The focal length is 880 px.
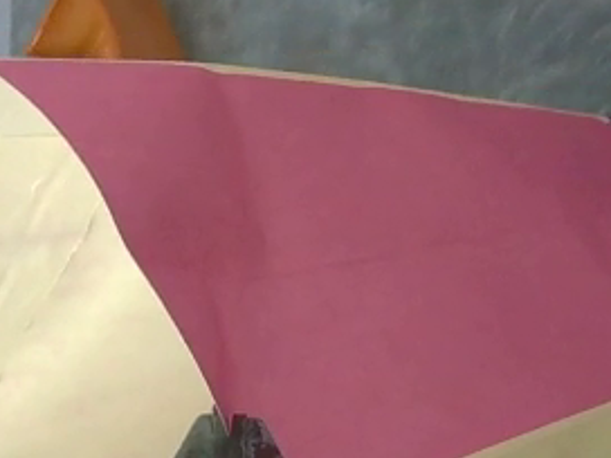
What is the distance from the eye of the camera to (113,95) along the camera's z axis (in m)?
0.183

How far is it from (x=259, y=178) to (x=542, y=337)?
81 millimetres

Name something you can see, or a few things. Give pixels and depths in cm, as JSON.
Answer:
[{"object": "cream-and-pink paper bag", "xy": [427, 261], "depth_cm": 20.9}]

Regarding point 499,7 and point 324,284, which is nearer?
point 324,284

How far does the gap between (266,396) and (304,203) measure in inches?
2.06

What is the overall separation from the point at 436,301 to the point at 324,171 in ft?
0.130

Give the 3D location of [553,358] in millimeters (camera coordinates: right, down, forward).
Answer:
(60, 32, 216)

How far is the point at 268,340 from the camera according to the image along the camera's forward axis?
168mm

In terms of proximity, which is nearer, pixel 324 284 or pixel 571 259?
pixel 324 284

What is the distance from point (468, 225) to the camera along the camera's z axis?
0.748 ft

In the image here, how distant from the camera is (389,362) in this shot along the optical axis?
0.182 m

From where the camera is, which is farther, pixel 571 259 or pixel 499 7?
pixel 499 7

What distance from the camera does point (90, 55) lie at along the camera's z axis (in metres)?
0.640

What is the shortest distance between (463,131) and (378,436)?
0.378 feet

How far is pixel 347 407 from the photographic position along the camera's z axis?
0.551 feet

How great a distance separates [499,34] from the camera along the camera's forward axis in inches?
15.86

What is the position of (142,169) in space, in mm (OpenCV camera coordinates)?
(-32, -12, 175)

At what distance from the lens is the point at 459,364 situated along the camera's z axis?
0.634 ft
